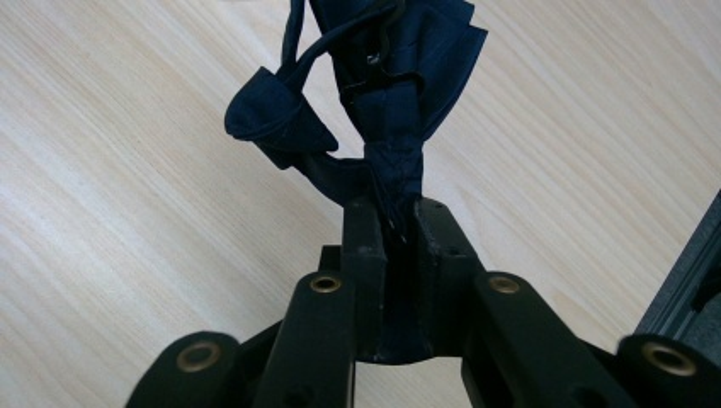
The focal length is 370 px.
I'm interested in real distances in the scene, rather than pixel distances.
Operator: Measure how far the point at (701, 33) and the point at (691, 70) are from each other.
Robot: around 1.4 inches
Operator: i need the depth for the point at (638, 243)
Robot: around 9.8 inches
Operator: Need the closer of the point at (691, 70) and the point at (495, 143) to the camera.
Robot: the point at (495, 143)
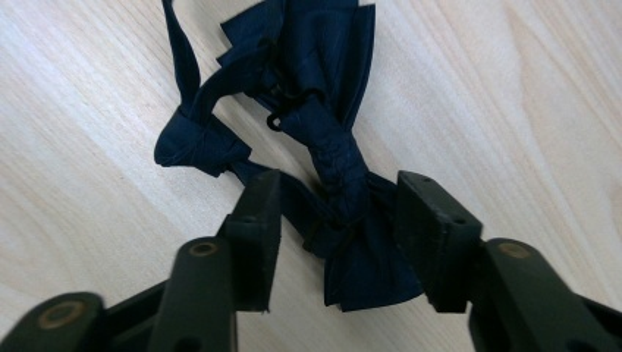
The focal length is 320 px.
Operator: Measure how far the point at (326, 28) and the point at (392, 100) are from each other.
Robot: around 1.7 inches
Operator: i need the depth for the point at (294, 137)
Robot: around 4.0 inches
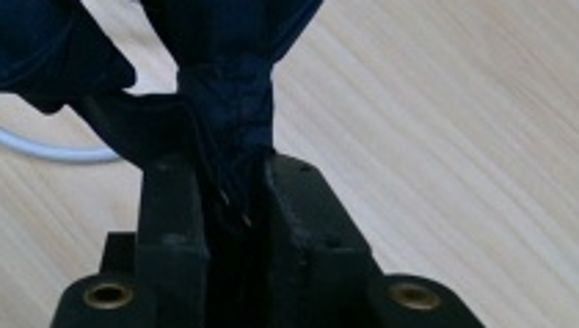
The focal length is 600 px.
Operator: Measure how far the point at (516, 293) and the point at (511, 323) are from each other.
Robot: around 0.5 inches
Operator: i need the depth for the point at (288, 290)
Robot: around 3.2 inches
